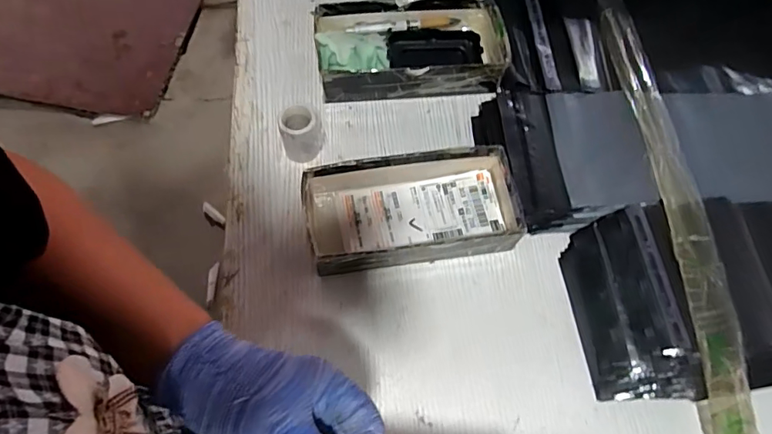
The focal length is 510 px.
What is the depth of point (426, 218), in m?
0.508
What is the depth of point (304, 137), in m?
0.538
